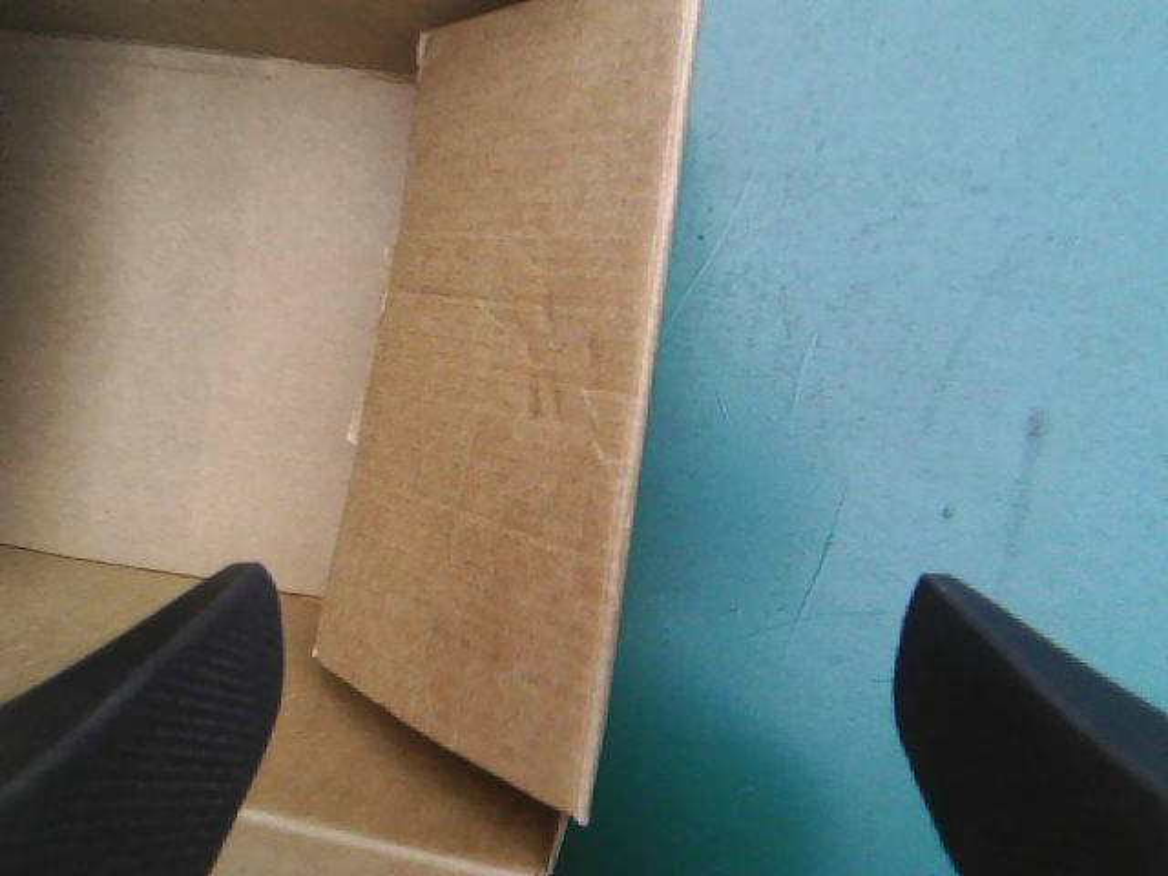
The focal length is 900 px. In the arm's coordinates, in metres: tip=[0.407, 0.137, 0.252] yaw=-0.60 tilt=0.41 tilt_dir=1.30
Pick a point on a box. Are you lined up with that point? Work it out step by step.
Box: pixel (334, 254)
Spot straight below the gripper: (621, 575)
Error right in the image ≈ -0.108 m
Error up in the image ≈ 0.082 m
Image right, in the arm's axes = (cos(yaw), sin(yaw)) = (cos(-0.60), sin(-0.60)) = (0.825, -0.565)
Image up, in the arm's axes = (-sin(yaw), cos(yaw)) = (0.565, 0.825)
Move = error right × image right + error up × image up = -0.108 × (0.825, -0.565) + 0.082 × (0.565, 0.825) = (-0.043, 0.129) m
Goal = tip + move = (0.407, 0.137) + (-0.043, 0.129) = (0.364, 0.266) m
Distance to move = √((-0.043)² + 0.129²) = 0.136 m
Lined up (within 0.02 m)? 0.136 ≥ 0.02, so no
